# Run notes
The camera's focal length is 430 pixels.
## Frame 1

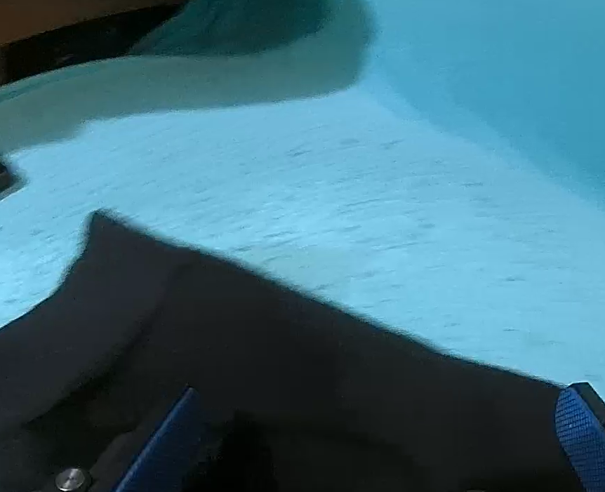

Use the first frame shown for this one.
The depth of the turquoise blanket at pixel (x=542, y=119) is 0.456 metres.
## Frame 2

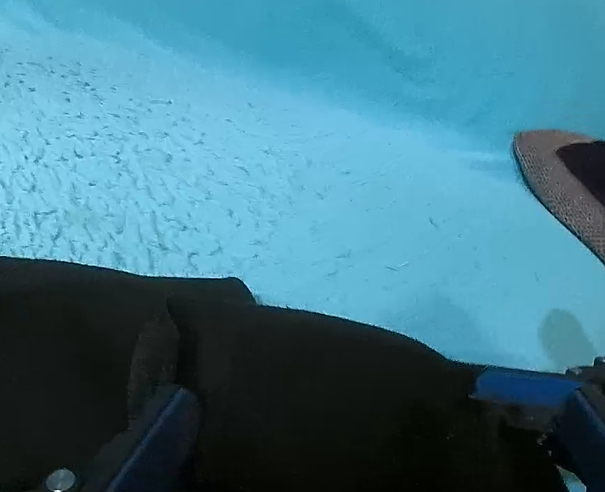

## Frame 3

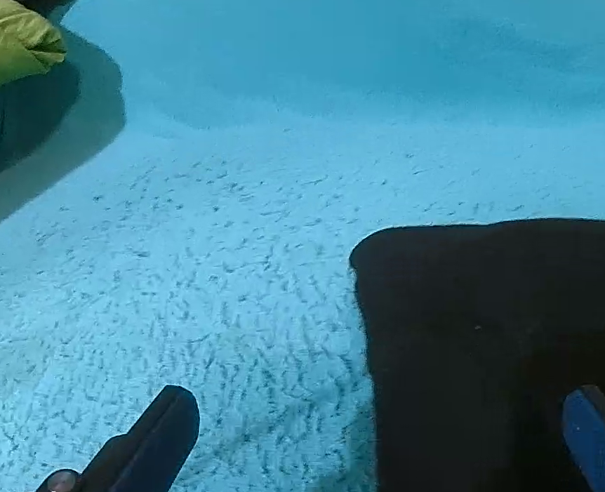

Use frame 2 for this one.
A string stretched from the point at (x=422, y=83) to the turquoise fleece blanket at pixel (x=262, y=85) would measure 0.253 metres.
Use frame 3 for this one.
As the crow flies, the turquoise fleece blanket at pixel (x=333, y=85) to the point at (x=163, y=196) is 0.221 metres.
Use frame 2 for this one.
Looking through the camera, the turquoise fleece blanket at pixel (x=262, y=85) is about 0.433 metres away.
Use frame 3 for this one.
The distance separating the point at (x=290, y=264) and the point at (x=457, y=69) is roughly 0.316 metres.
